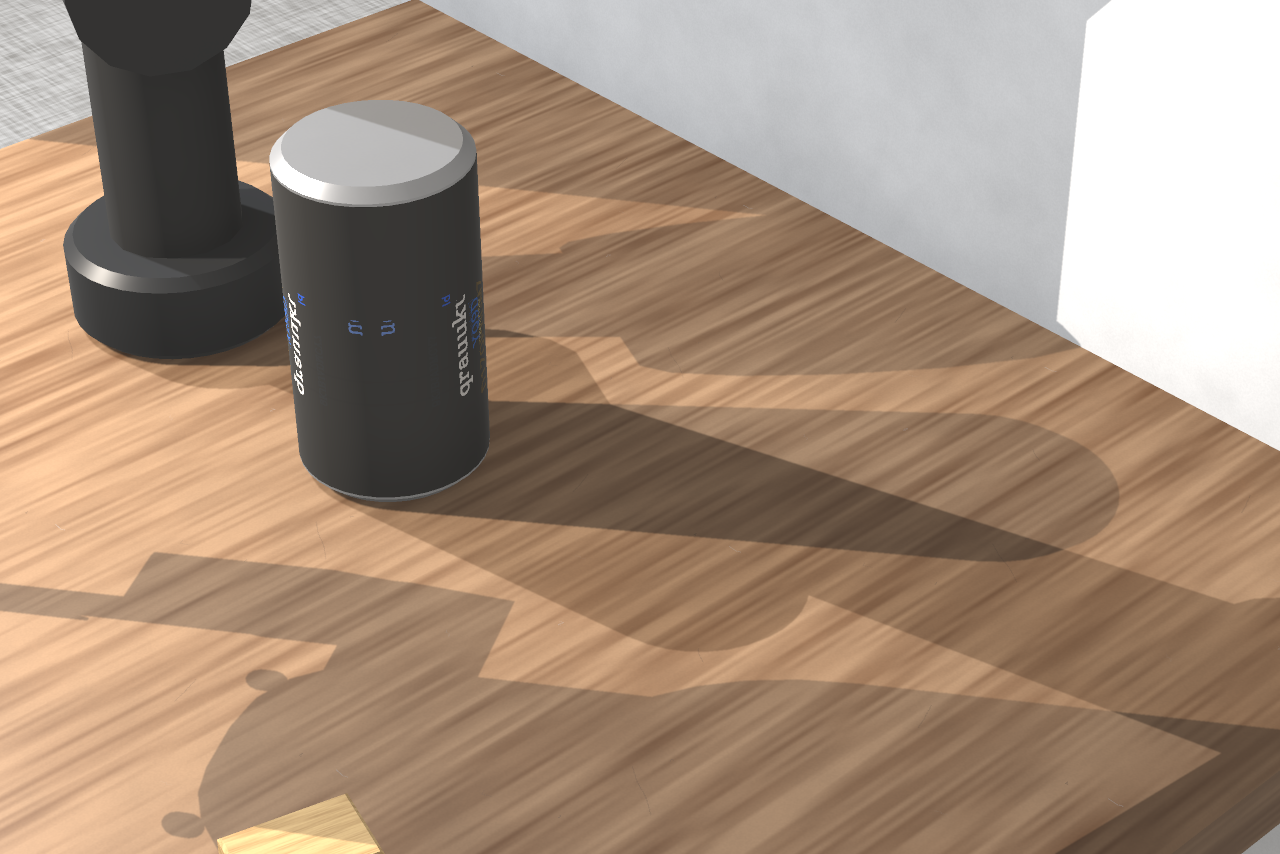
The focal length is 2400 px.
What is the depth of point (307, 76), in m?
1.072
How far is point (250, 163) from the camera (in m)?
1.007
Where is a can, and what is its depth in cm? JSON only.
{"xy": [383, 297], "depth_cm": 76.2}
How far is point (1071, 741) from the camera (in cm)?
71.6
